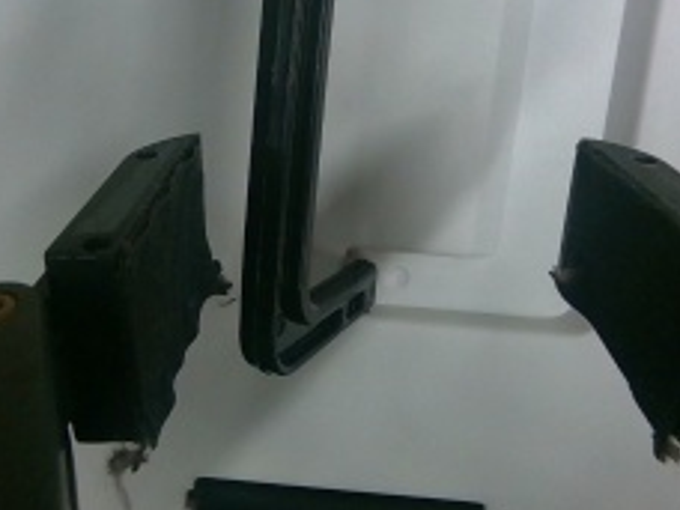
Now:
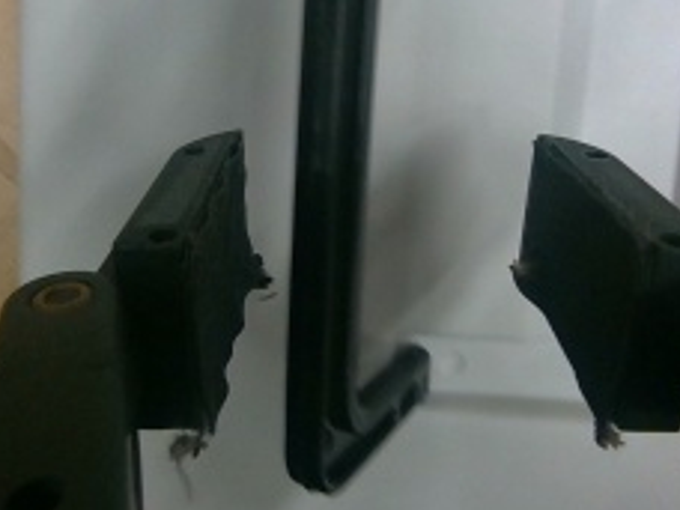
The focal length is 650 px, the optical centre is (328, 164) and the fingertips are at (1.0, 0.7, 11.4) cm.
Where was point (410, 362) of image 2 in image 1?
[358, 271]
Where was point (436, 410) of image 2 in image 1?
[382, 320]
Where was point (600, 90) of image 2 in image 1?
[544, 26]
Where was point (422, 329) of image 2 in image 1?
[369, 243]
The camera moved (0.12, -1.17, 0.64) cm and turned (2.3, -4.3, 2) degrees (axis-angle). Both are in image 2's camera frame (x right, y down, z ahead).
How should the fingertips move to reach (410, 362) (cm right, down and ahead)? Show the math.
Match in image 1: (358, 271)
Lens distortion: small
Without the rotation = (358, 271) rotated by (-2.3, 4.3, -2) degrees = (412, 297)
Disparity in y = 297 - 362 = -65 px
Pixels from centre = 297 - 164 = 133 px
Depth = (focal length * move down - pixels from centre * move ahead) / disparity = (650 * (-1.17) - 133 * 0.64) / (-65) = (-760.5 - 85.12) / (-65) = -845.62 / (-65) = 13.0 cm
Right of the camera = (x - centre x) * depth / focal length = (410 - 328) * 13.0 / 650 = 1.6 cm
Down from the camera = (y - centre y) * depth / focal length = (362 - 164) * 13.0 / 650 = 4.0 cm
From the fingertips = (right, down, depth) - fingertips = (1.6, 4.0, 13.0) - (1.0, 0.7, 11.4) = (0.6, 3.3, 1.6) cm
Between the fingers? no
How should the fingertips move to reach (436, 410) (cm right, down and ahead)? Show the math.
Match in image 1: (382, 320)
Lens distortion: small
Without the rotation = (382, 320) rotated by (-2.3, 4.3, -2) degrees = (438, 347)
Disparity in y = 347 - 410 = -63 px
Pixels from centre = 347 - 164 = 183 px
Depth = (focal length * move down - pixels from centre * move ahead) / disparity = (650 * (-1.17) - 183 * 0.64) / (-63) = (-760.5 - 117.12) / (-63) = -877.62 / (-63) = 13.9 cm
Right of the camera = (x - centre x) * depth / focal length = (436 - 328) * 13.9 / 650 = 2.3 cm
Down from the camera = (y - centre y) * depth / focal length = (410 - 164) * 13.9 / 650 = 5.3 cm
From the fingertips = (right, down, depth) - fingertips = (2.3, 5.3, 13.9) - (1.0, 0.7, 11.4) = (1.3, 4.6, 2.5) cm
Between the fingers? no
